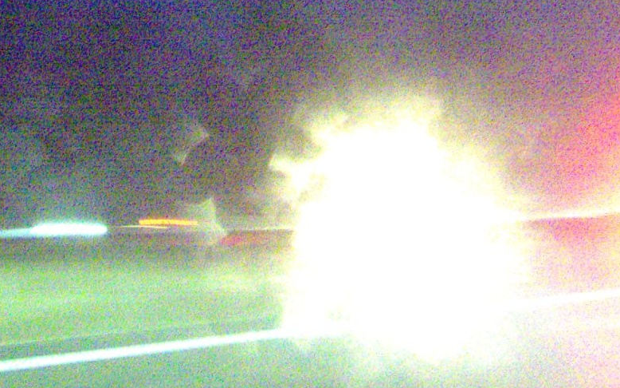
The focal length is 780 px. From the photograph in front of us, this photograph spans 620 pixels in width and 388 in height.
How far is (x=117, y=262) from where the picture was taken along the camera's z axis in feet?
26.2

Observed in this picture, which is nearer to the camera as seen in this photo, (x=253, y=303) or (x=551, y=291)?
(x=253, y=303)

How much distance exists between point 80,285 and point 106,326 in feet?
1.58

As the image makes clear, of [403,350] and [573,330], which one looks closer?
[403,350]

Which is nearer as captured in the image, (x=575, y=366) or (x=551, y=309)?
(x=575, y=366)

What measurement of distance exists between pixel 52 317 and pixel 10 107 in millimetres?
53444

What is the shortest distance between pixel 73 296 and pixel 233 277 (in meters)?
2.03

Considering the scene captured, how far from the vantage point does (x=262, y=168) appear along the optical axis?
6777 centimetres

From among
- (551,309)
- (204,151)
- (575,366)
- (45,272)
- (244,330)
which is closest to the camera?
(575,366)

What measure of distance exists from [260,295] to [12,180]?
50989 mm

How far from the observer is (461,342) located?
7710 mm

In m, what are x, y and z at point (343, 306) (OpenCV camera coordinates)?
(0.33, 1.23, 9.24)

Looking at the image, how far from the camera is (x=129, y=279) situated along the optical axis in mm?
8114

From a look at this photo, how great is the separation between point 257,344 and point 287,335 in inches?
22.8

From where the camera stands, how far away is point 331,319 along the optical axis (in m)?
8.74

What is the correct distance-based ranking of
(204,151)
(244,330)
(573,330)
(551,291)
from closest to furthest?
(244,330)
(573,330)
(551,291)
(204,151)

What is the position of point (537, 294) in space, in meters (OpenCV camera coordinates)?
(2.95, 1.30, 11.49)

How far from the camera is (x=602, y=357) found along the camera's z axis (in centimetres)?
735

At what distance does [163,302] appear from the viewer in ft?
27.1

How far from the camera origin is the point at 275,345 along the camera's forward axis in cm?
718

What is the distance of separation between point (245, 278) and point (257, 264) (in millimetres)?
282

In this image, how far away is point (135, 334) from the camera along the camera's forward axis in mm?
7345

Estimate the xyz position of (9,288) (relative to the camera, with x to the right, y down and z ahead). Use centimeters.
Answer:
(-289, 88, 717)
